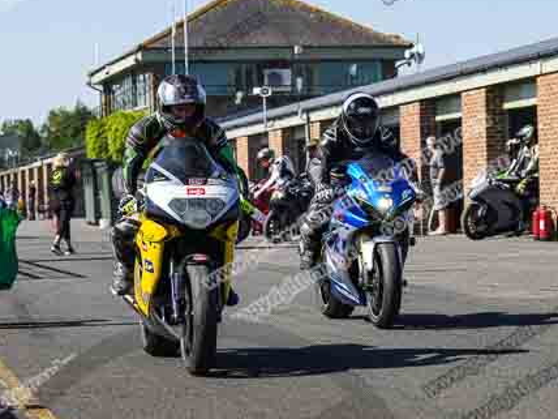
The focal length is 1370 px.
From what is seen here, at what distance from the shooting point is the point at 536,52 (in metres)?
23.8

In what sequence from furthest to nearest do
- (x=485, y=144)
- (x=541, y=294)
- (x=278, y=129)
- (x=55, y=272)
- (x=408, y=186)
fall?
(x=278, y=129), (x=485, y=144), (x=55, y=272), (x=541, y=294), (x=408, y=186)

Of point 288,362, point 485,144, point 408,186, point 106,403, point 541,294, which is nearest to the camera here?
point 106,403

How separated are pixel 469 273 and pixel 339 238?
6.08 meters

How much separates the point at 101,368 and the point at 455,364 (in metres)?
2.17

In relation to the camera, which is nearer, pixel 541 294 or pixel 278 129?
pixel 541 294

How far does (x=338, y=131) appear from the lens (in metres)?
10.9

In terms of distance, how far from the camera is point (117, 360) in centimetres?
881

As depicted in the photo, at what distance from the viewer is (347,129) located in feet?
35.6

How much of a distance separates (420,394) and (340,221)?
3569mm

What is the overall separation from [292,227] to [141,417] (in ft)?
64.3

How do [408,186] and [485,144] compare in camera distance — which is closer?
[408,186]

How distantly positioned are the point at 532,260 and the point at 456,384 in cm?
1135

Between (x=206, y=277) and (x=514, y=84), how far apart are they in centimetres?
1871

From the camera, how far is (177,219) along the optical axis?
7931 mm

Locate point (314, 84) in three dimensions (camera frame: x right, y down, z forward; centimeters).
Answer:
(198, -693, 7582)

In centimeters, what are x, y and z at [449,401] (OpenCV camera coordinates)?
(87, 98, 703)

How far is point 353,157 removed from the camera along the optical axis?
10.8m

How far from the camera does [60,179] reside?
23840 millimetres

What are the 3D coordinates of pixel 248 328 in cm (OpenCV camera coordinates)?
(-24, 93, 1072)

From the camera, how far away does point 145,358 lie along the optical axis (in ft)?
29.3

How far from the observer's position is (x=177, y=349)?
30.0 ft

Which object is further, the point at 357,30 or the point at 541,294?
the point at 357,30
